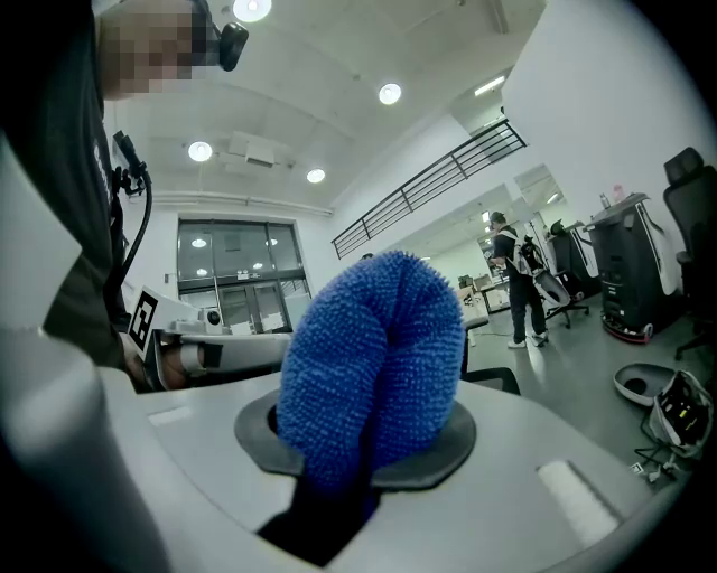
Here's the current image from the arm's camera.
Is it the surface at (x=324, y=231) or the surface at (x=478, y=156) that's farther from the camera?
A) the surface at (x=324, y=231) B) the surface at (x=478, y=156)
A
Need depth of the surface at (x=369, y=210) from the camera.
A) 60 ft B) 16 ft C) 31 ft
B
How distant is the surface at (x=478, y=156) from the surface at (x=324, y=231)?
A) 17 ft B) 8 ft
A
